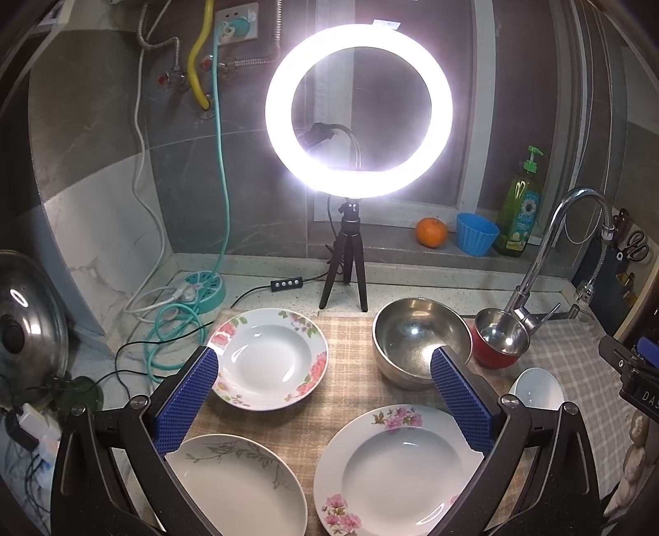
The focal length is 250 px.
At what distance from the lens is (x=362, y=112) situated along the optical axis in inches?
18.77

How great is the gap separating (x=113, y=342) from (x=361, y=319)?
1.581 ft

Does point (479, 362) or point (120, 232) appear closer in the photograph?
point (479, 362)

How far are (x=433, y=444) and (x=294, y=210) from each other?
465mm

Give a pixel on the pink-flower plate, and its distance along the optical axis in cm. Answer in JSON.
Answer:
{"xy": [400, 466], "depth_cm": 22.5}

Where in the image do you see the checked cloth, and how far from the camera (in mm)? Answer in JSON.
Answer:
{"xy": [354, 342], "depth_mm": 393}

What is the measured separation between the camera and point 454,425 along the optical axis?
24.4 centimetres

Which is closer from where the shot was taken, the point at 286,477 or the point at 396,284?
the point at 286,477

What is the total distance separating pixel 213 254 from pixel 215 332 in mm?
271

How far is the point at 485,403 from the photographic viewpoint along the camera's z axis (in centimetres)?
6.3

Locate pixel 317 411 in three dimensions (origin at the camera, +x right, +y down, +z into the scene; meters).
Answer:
(-0.009, 0.178, 0.293)

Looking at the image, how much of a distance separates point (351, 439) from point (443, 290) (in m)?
0.420

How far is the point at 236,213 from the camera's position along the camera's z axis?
506mm

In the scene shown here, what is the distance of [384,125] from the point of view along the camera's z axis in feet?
1.612

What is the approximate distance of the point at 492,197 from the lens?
54.9 centimetres

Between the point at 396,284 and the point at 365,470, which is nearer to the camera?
the point at 365,470

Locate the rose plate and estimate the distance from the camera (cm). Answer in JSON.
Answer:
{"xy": [268, 359], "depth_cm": 35.8}

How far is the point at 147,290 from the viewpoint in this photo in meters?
0.468

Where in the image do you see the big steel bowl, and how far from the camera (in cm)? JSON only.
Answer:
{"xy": [420, 342], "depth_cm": 35.4}

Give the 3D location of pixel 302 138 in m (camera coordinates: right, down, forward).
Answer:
(-0.036, -0.216, 0.365)

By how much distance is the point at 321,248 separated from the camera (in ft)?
1.781

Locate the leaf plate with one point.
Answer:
(235, 487)
